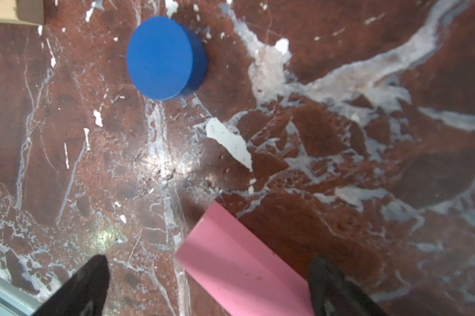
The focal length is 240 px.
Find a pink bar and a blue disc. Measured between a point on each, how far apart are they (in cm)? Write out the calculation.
Pink bar: at (261, 291), depth ~ 9.5 cm
Blue disc: at (166, 59), depth ~ 9.1 cm
Gap across the image ~ 9.5 cm
Depth gap = 9.5 - 9.1 = 0.4 cm
Distance = sqrt(gap across the image**2 + depth gap**2) = sqrt(9.5**2 + 0.4**2) = 9.5 cm
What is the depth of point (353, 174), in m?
0.090
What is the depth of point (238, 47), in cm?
9.6
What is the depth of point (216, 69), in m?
0.101
